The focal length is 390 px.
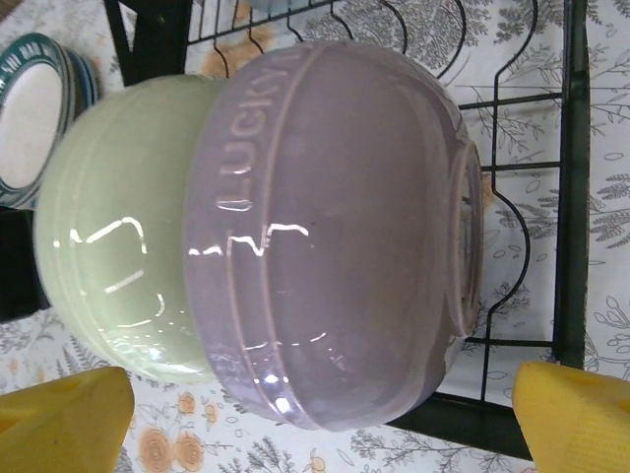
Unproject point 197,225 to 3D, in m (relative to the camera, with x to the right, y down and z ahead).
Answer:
(-0.033, -0.003, 0.106)

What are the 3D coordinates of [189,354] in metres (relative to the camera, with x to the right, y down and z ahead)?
(-0.048, 0.044, 0.144)

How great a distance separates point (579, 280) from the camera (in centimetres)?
19.3

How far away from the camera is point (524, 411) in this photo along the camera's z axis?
0.091 m

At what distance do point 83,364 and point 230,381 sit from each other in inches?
14.22

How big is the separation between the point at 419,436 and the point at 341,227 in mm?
191

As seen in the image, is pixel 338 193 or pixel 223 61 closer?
pixel 338 193

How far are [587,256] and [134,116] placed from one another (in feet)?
0.731

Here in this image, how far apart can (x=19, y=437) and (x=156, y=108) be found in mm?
111

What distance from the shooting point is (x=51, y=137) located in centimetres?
43.2

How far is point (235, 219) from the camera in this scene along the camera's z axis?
100 millimetres

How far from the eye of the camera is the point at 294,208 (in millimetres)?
96

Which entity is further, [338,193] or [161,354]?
[161,354]

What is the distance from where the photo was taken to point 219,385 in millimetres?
305

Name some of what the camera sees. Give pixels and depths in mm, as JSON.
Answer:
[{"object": "lavender bowl", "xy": [335, 236], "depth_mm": 97}, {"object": "pale green bowl", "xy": [118, 227], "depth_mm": 132}]

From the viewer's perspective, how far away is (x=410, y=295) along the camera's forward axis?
10.5 centimetres

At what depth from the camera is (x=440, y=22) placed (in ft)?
0.824

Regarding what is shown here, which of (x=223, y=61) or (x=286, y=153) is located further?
(x=223, y=61)
